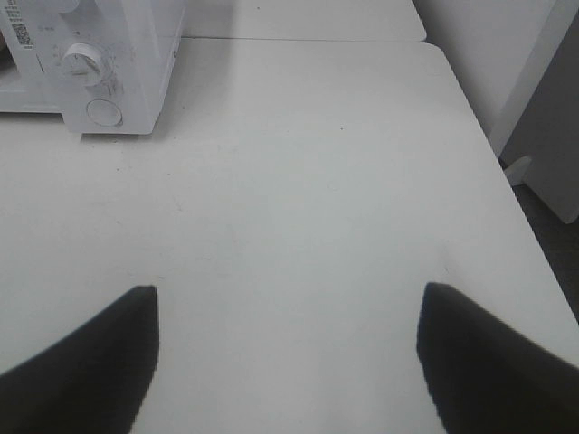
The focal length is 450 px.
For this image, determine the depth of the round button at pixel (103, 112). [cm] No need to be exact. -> 49cm
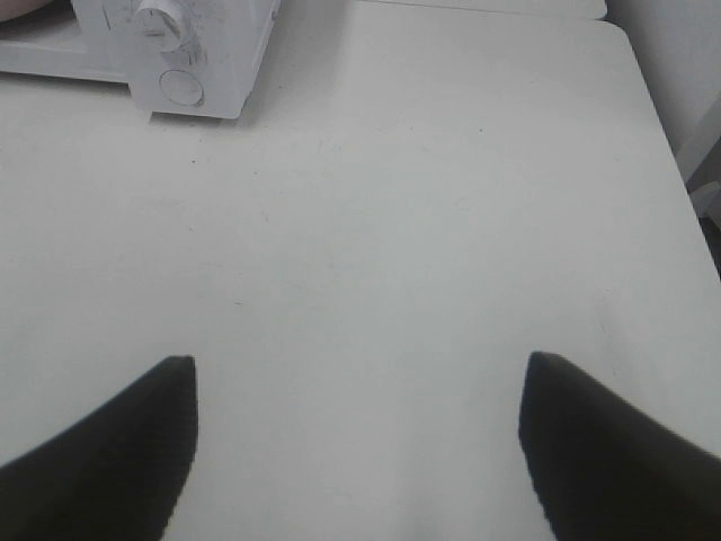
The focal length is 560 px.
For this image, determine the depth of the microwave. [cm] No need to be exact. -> 45cm
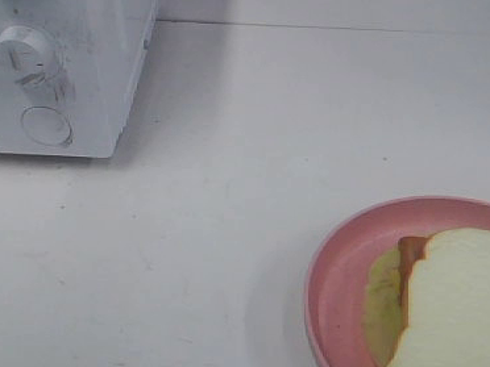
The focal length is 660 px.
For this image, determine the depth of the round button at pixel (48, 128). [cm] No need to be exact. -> 50cm
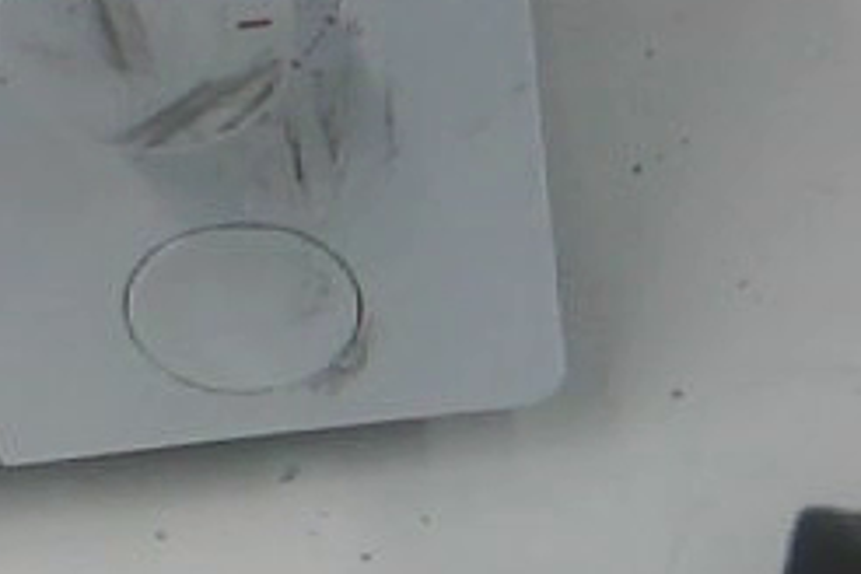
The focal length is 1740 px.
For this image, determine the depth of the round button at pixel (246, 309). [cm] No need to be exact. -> 26cm
